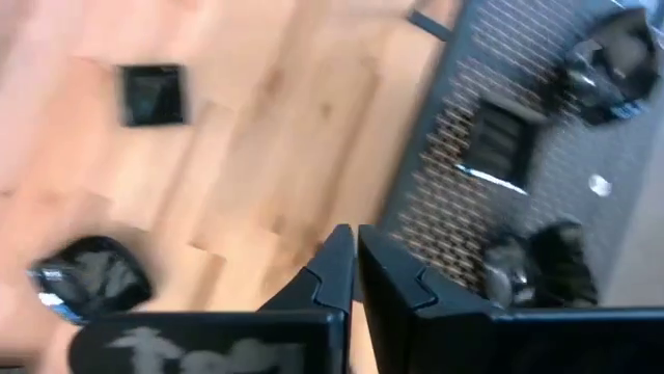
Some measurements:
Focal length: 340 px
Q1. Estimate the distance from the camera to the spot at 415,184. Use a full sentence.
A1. The spot at 415,184 has a depth from the camera of 0.26 meters.

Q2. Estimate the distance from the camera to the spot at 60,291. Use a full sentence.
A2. The spot at 60,291 has a depth from the camera of 0.31 meters.

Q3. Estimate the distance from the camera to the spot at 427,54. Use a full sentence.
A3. The spot at 427,54 has a depth from the camera of 0.42 meters.

